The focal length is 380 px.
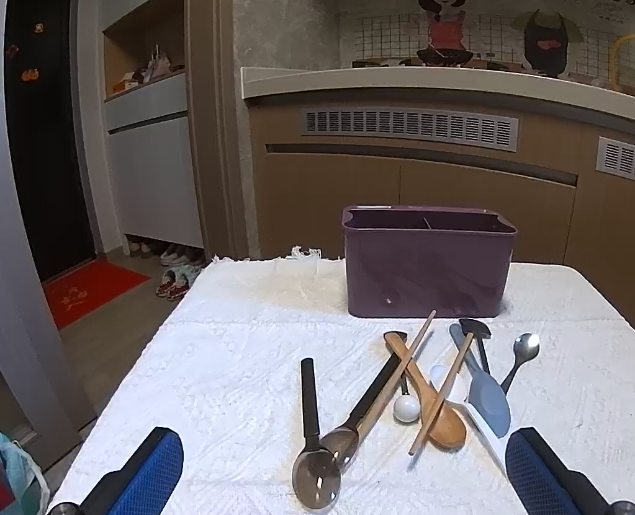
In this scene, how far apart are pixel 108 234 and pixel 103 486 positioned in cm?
246.1

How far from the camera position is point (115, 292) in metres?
1.73

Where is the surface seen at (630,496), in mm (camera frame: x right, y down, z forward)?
(228, 164, 165)

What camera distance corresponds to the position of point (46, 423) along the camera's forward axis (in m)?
0.73

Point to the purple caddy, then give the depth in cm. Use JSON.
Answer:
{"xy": [427, 270], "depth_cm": 39.2}

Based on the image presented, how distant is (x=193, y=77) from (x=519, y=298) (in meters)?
1.10

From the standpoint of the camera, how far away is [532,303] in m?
0.43

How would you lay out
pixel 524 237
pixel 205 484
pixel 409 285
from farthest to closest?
1. pixel 524 237
2. pixel 409 285
3. pixel 205 484

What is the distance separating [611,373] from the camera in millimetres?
294

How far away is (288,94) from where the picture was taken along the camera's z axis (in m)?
1.06

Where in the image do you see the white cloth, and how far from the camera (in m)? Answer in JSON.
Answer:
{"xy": [235, 369], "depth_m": 0.348}

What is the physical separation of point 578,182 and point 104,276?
2.16 metres

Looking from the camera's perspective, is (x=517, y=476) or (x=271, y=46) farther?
(x=271, y=46)

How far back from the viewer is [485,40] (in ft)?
3.83

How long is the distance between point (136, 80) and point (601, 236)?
229.6cm

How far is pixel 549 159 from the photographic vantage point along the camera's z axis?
73.6 centimetres

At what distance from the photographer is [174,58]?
181.6cm

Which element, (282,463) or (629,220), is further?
(629,220)

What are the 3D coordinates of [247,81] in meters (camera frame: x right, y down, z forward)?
(-0.221, -0.558, 1.100)
